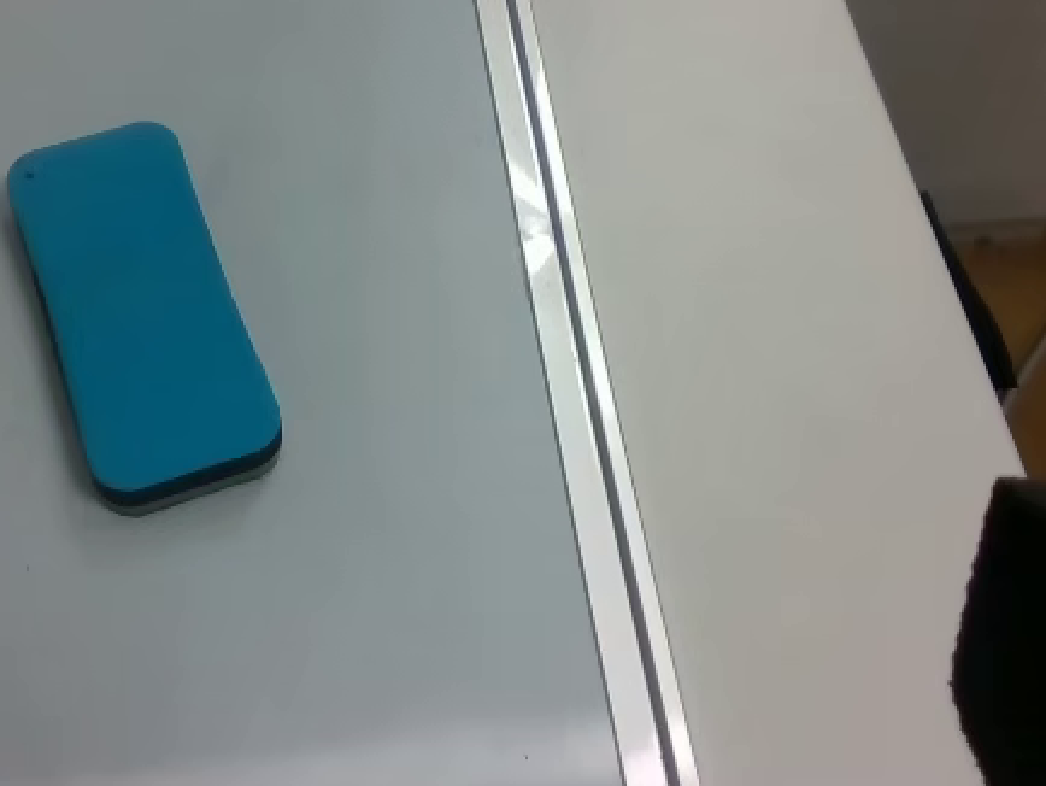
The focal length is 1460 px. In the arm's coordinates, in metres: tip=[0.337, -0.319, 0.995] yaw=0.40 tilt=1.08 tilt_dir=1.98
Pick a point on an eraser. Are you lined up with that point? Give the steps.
Eraser: at (143, 314)
Spot straight below the gripper: below the picture
Error right in the picture ≈ -0.049 m
Error up in the picture ≈ 0.210 m
Picture right, in the arm's axes = (cos(yaw), sin(yaw)) = (cos(0.40), sin(0.40)) = (0.921, 0.389)
Picture up, in the arm's axes = (-sin(yaw), cos(yaw)) = (-0.389, 0.921)
Move = error right * picture right + error up * picture up = -0.049 * (0.921, 0.389) + 0.210 * (-0.389, 0.921) = (-0.127, 0.174) m
Target = tip + move = (0.337, -0.319) + (-0.127, 0.174) = (0.210, -0.145) m
Distance to move = sqrt((-0.127)^2 + 0.174^2) = 0.215 m
Lined up (within 0.02 m)? 0.215 >= 0.02, so no
